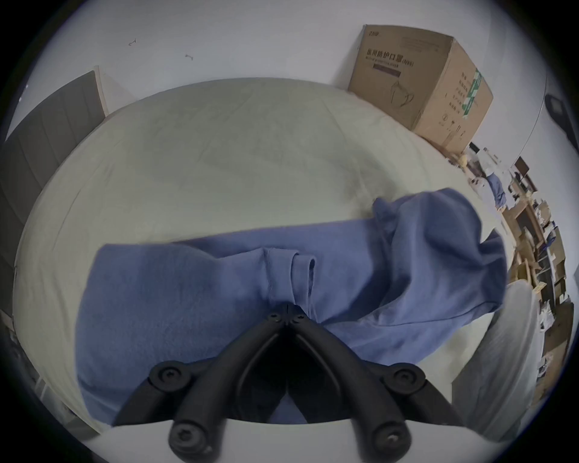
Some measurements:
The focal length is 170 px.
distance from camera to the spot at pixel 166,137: 22.1 centimeters
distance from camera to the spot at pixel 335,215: 17.1 centimeters
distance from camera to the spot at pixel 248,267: 12.0 centimeters
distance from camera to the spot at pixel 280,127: 26.4 centimeters
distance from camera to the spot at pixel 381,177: 22.6 centimeters
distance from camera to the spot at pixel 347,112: 39.8 centimeters
